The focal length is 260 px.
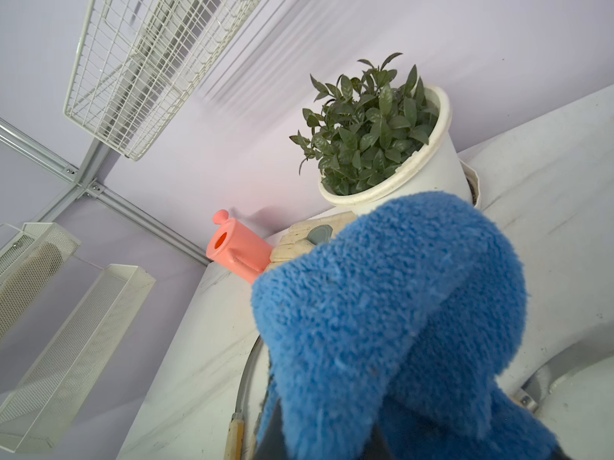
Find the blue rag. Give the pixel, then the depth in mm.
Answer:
(390, 303), 60 mm

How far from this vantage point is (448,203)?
7.4 cm

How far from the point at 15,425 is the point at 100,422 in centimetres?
15.3

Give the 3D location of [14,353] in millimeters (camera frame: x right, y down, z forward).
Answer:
(-599, 236, 561)

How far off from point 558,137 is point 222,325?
0.653 meters

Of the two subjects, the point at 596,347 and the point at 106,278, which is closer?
the point at 596,347

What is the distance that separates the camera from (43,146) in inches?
25.97

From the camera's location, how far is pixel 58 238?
551 millimetres

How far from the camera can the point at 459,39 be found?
0.308m

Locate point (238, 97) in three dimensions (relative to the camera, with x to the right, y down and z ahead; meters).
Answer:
(-0.115, -0.210, 0.440)

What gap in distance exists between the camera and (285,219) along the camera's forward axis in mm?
658

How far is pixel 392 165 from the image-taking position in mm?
249

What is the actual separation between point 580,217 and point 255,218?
605 mm

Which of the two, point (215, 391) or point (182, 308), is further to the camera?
point (182, 308)

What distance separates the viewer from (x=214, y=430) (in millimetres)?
430

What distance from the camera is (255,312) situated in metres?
0.077

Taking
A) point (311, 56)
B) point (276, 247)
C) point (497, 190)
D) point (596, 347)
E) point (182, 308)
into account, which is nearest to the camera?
point (596, 347)

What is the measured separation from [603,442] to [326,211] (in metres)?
0.454
